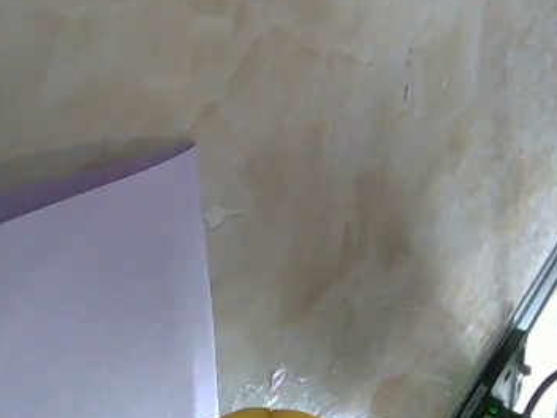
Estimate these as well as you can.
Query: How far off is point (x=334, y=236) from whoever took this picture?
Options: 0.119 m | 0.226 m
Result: 0.226 m
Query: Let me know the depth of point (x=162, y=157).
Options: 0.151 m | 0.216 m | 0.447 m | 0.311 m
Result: 0.151 m
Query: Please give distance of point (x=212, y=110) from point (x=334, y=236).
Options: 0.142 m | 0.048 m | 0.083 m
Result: 0.083 m
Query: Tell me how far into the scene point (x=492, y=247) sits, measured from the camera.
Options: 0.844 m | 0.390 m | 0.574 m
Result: 0.390 m
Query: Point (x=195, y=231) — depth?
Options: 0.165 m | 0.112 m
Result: 0.165 m
